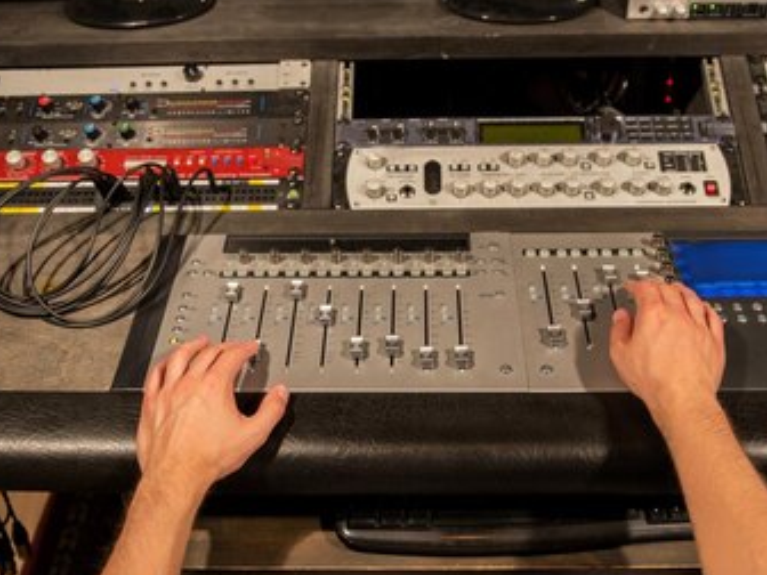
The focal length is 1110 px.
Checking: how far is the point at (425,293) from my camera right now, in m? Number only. 1.17
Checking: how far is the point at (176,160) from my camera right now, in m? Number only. 1.33
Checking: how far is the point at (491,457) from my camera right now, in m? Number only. 1.04
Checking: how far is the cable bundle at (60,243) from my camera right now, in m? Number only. 1.26
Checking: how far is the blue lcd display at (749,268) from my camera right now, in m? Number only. 1.19
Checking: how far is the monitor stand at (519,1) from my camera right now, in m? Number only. 1.41
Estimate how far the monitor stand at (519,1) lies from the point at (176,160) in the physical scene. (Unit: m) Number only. 0.48
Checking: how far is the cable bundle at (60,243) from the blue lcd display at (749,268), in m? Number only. 0.77
